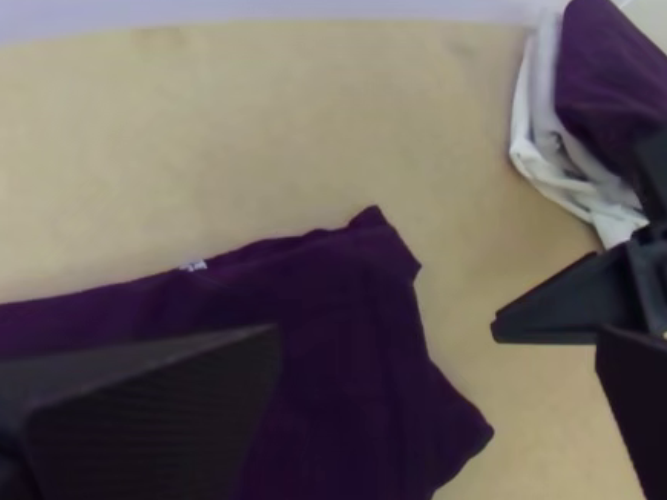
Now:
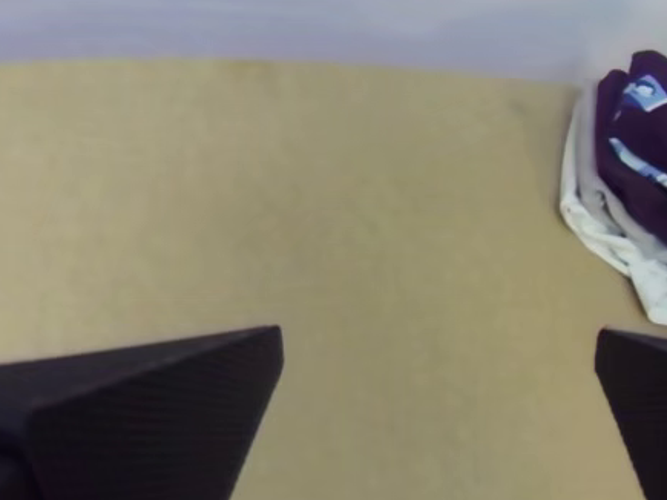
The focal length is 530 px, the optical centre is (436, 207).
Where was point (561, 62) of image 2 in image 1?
[505, 2]
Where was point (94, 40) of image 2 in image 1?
[16, 26]
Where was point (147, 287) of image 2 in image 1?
[60, 275]
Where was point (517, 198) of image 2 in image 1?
[462, 147]
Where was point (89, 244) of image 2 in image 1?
[1, 236]
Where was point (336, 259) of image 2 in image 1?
[259, 227]
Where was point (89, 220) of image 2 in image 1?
[0, 211]
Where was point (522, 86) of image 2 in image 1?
[465, 29]
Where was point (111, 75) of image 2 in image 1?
[19, 59]
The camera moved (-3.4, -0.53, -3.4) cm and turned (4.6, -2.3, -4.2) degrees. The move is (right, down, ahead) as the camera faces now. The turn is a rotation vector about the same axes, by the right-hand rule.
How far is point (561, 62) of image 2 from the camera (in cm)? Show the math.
Match in image 1: (505, 2)
Lens distortion: too large to triangulate
Estimated depth ≈ 88.2 cm
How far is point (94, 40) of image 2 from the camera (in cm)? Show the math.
Match in image 1: (16, 26)
Lens distortion: too large to triangulate
Estimated depth ≈ 43.3 cm
